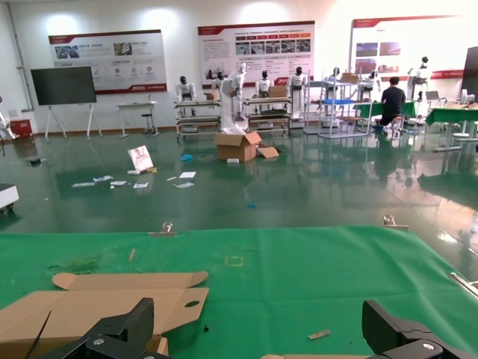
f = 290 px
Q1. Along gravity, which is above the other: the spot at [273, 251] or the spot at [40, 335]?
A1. the spot at [40, 335]

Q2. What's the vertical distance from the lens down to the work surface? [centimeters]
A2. 34.8 centimeters

